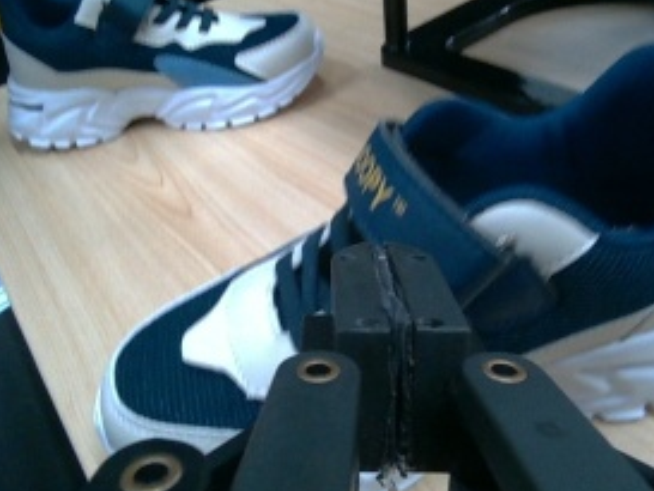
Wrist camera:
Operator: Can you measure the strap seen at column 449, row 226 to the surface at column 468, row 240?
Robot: approximately 5mm
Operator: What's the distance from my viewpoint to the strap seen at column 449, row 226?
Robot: approximately 115mm
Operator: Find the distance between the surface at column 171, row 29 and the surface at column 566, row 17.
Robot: approximately 286mm
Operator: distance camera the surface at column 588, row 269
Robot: approximately 124mm
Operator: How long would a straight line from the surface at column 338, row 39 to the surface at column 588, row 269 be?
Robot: approximately 350mm
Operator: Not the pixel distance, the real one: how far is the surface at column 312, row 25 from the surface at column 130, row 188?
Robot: approximately 159mm
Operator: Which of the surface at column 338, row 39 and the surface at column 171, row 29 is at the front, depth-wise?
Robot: the surface at column 171, row 29
